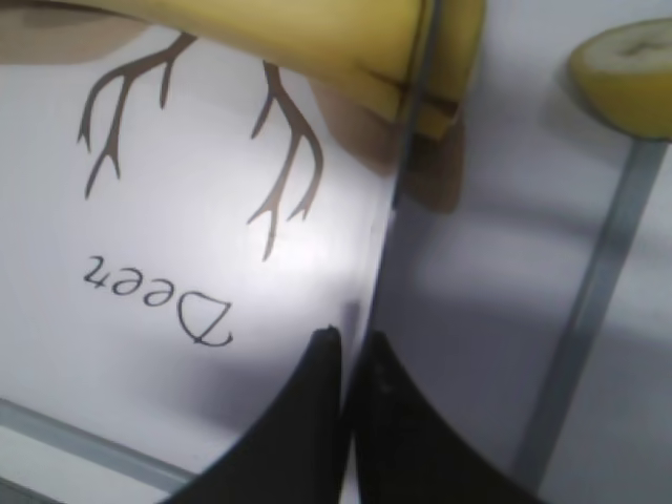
Please determine how far apart the point at (16,375) and the point at (316,43) are. Reply in plain English.
The direct distance between the point at (16,375) and the point at (316,43) works out to 5.1 inches.
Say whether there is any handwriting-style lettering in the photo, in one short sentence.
Yes, there is handwriting-style lettering on the white surface.
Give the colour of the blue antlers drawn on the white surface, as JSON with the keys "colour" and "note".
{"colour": "brown", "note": "The antlers are brown, not blue."}
quick q: the point at (603,25) under 10 inches from the cam?
Yes
Tell me the distance from the viewpoint to the point at (316,43). Reply in plain English.
The distance from the camera to the point at (316,43) is 4.2 inches.
Estimate depth: the point at (454,396). Reply in plain English.
The range from the camera to the point at (454,396) is 5.5 inches.
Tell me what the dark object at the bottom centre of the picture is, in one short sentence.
It is the black tip of the gripper, seen out of focus.
